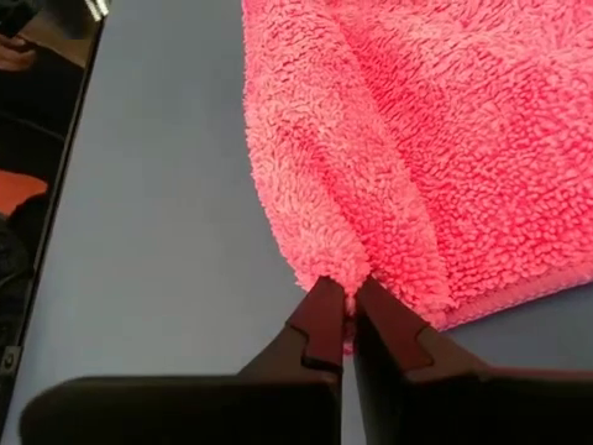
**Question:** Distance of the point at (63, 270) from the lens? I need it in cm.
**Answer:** Estimated at 27.4 cm.

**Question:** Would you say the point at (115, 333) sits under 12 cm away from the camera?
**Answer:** No.

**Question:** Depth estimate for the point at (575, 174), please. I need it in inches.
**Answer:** It's about 4.4 in away.

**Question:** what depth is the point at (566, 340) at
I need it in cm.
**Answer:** 10.2 cm or so.

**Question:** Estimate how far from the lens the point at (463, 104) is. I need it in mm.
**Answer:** About 137 mm.

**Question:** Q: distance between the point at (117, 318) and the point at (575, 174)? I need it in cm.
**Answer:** Looks like 21.9 cm.

